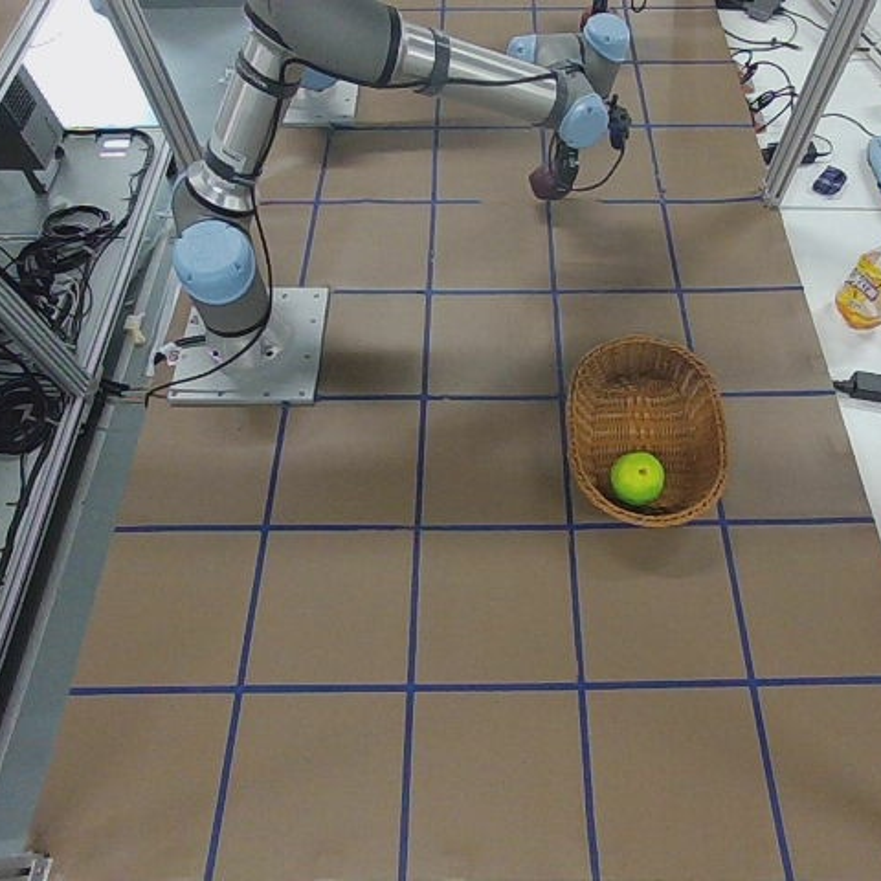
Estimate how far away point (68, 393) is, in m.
1.95
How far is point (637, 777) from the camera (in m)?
0.89
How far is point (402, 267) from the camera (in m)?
1.33
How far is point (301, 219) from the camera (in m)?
1.40
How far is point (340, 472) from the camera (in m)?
1.11
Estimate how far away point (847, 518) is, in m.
1.06
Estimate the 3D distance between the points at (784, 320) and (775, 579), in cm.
50.6
